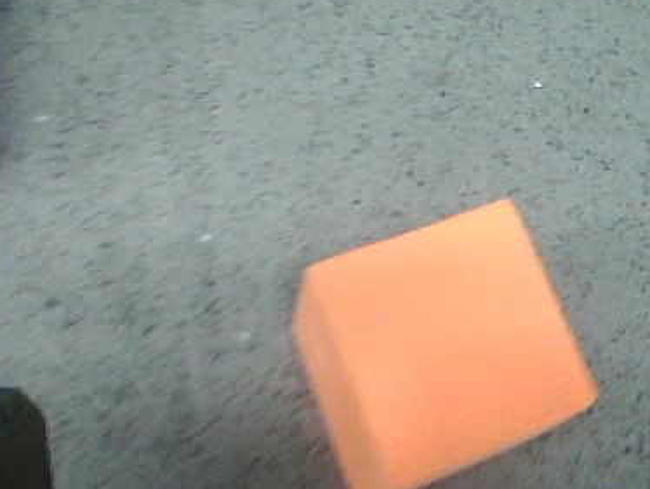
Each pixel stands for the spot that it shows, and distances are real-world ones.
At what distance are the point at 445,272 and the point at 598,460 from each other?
9.4 cm

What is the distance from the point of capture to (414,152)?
0.302m

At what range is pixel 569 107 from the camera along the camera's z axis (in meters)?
0.315

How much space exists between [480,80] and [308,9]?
0.070m

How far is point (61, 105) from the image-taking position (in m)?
0.294

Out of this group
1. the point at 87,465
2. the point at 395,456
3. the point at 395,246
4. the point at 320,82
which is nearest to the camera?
the point at 395,456

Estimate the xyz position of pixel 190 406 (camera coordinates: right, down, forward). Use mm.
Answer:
(-41, 49, 261)

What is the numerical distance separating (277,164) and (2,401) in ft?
0.686

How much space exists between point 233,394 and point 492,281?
0.092m

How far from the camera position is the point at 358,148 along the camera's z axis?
30.0cm

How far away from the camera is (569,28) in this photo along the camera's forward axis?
1.081 ft

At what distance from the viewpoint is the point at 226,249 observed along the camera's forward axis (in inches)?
11.05

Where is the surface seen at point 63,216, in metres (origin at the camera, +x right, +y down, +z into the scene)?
(-0.085, -0.009, 0.279)

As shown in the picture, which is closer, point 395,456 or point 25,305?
point 395,456

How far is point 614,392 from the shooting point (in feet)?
0.902

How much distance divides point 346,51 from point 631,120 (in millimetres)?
109

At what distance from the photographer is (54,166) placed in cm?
28.5

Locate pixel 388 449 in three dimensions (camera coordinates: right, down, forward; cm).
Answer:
(1.5, 4.8, 20.0)

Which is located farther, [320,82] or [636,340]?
[320,82]

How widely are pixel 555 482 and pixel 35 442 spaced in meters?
0.204

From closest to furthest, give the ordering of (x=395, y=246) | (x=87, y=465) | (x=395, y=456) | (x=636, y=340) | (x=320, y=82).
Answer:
(x=395, y=456), (x=395, y=246), (x=87, y=465), (x=636, y=340), (x=320, y=82)

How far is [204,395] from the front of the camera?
26.2 cm
